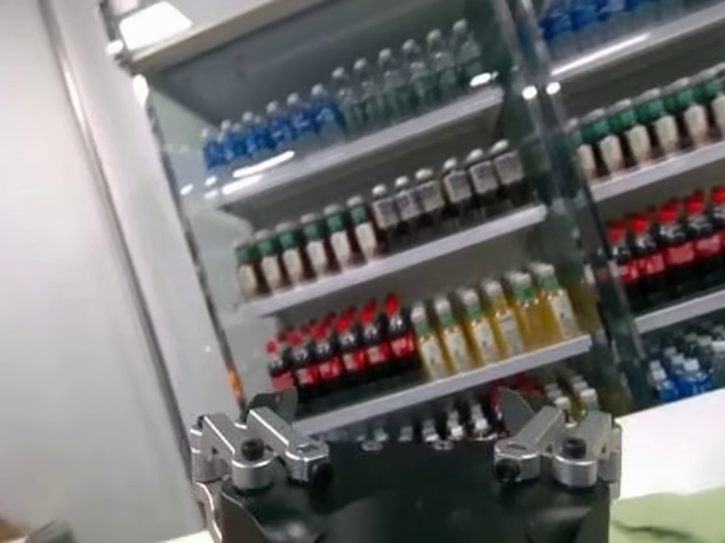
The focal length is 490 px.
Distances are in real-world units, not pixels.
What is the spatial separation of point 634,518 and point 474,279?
1.26 meters

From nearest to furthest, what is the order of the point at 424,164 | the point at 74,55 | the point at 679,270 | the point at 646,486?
the point at 646,486, the point at 679,270, the point at 424,164, the point at 74,55

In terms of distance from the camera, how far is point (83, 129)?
2003 millimetres

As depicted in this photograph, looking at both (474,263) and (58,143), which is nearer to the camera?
(474,263)

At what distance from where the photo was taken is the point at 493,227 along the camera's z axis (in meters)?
1.29

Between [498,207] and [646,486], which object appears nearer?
[646,486]

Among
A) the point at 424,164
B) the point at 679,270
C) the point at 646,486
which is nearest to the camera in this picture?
the point at 646,486

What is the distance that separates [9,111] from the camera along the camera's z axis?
6.881 feet

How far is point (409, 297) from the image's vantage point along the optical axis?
1637 mm

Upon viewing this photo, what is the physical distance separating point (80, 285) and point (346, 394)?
1404 mm

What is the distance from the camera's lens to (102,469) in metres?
2.11

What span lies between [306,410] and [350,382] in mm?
150

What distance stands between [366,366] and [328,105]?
0.74m

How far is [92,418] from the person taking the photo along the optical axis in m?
2.11

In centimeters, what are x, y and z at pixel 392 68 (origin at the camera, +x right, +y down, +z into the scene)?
(8.4, -56.8, 137.1)

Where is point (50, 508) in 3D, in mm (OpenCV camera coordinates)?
(-1382, 1051, 2142)

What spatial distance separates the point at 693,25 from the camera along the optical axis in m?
1.26

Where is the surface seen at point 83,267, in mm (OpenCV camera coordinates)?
(-1194, -15, 2089)

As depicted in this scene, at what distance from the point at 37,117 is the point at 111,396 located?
1231mm

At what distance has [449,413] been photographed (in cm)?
145.8

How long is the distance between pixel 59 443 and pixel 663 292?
239.9 cm

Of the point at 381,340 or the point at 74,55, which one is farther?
the point at 74,55

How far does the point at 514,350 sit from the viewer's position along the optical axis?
1293mm
